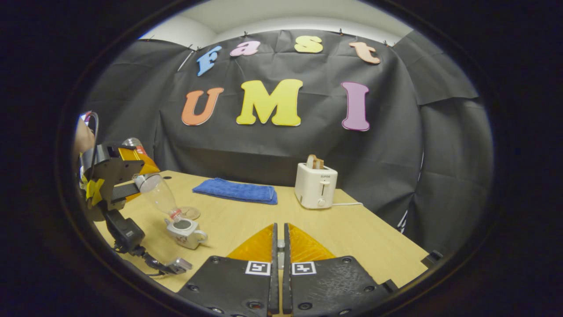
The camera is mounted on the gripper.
Question: Identify whichever of the wooden table at pixel (360,237) and the teapot at pixel (184,231) lies farther from the camera.
Answer: the wooden table

Question: quick check: the spot at (236,256) or the folded blue cloth at pixel (235,190) closer to cam?
Answer: the spot at (236,256)

Question: Is the spot at (211,127) further away from the camera than the white toaster at pixel (316,185)?
Answer: yes

Question: Which object lies further away from the lens, the spot at (189,224) or the spot at (160,138)?
Answer: the spot at (160,138)

